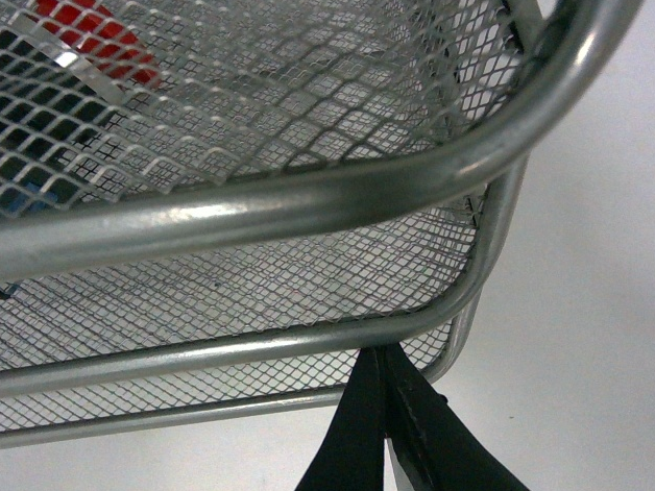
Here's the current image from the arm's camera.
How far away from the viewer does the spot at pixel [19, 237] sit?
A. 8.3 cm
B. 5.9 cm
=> B
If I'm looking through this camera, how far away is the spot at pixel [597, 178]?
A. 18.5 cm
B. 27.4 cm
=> A
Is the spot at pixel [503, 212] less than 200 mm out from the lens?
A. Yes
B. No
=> A
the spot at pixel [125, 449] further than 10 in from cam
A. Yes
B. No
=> B
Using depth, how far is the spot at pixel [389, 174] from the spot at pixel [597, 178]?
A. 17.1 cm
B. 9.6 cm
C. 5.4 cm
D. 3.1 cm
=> A
